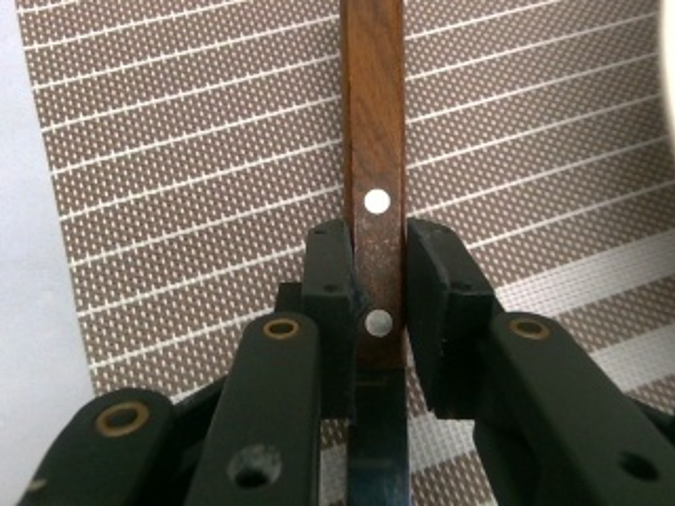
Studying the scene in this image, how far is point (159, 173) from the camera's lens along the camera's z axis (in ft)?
0.391

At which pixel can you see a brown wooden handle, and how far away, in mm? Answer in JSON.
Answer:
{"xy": [374, 135], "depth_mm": 96}

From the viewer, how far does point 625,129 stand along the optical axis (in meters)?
0.130

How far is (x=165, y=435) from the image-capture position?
5.7 centimetres

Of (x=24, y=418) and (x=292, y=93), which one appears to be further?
(x=292, y=93)

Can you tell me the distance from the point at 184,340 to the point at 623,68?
0.144 meters

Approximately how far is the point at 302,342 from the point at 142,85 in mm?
95

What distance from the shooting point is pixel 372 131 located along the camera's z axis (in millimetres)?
96

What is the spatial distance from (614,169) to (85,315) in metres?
0.144

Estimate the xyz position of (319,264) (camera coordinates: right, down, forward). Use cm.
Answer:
(-0.3, 0.2, 8.4)

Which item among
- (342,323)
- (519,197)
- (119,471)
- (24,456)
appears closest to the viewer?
(119,471)

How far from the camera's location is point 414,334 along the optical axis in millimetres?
93

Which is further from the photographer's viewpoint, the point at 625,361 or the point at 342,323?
the point at 625,361

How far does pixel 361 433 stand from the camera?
8.8cm

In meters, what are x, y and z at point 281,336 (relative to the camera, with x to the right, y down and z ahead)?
(-0.009, 0.013, 0.072)

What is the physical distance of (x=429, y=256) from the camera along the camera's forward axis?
85 millimetres

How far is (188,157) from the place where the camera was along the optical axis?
4.76 inches

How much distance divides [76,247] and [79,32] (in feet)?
0.209

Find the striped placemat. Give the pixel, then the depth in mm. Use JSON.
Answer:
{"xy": [201, 159], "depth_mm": 121}
